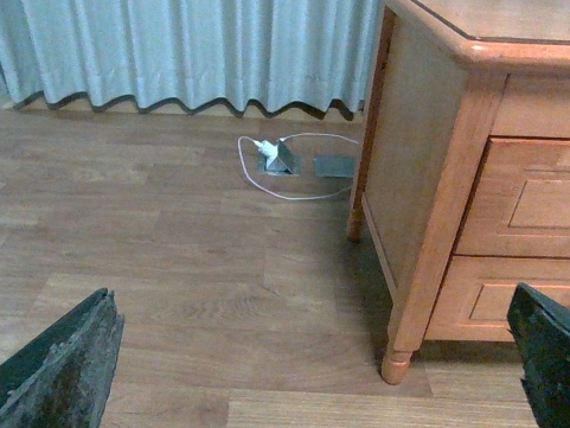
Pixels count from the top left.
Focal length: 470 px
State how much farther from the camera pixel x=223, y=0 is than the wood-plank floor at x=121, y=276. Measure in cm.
45.3

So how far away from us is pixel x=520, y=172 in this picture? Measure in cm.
50.2

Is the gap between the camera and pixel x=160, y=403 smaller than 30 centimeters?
no

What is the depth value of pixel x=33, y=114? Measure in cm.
148.6

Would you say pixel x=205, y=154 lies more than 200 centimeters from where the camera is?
no

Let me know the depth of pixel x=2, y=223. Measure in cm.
100.7

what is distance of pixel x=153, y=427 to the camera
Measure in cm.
64.4

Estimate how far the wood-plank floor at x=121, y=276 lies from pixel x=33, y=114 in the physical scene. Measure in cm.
88.9

